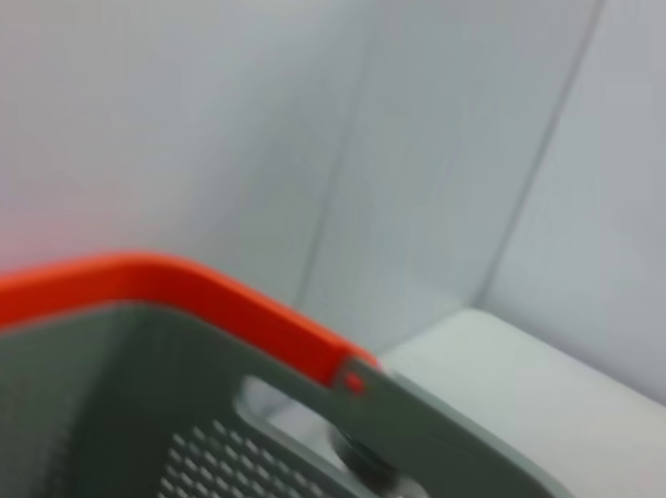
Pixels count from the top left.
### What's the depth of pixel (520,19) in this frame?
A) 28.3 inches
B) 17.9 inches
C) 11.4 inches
A

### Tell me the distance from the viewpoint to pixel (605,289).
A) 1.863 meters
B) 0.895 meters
B

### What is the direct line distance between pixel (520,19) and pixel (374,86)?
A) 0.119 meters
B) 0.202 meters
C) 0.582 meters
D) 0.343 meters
B

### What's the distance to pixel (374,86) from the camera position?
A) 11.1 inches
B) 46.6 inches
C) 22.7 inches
C

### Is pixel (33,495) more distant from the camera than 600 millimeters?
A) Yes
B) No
B

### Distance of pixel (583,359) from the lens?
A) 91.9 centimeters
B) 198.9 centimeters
A

